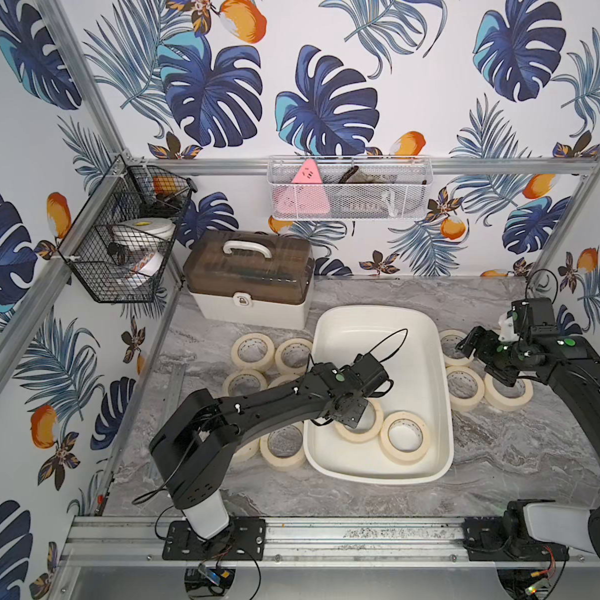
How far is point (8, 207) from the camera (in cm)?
62.8
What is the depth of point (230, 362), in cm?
101.9
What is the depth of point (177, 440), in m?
0.482
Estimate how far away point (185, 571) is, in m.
0.730
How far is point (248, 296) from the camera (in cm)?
98.1
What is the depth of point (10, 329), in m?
0.607
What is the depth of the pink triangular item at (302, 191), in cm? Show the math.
Actual size ~ 11.7 cm
Endpoints: (302, 166), (302, 216)
Apparent size = 216 - 166 = 50 px
Focal length ~ 370 px
Distance = focal length * actual size / apparent size = 370 * 11.7 / 50 = 86.6 cm
